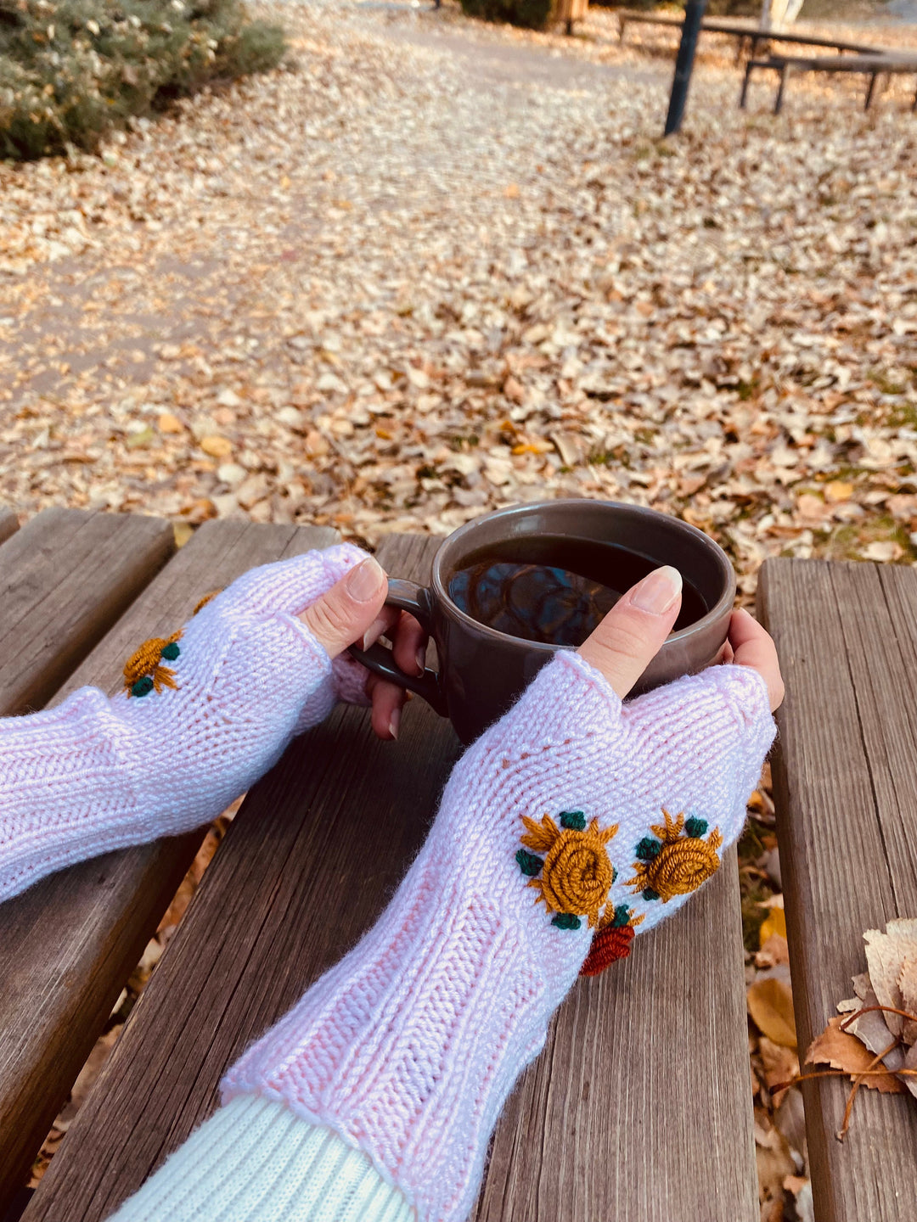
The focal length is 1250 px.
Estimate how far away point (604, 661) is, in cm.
40.1
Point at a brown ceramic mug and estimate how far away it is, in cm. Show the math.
Position in the image: (513, 658)
Opposite edges: (362, 661), (722, 552)
Apparent size = √((722 − 362)² + (661 − 552)²) = 376 px
True size ≈ 13.2 cm
Depth = focal length × true size / apparent size = 1250 × 13.2 / 376 = 43.9 cm
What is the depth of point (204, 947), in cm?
42.2
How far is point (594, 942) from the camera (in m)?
0.412
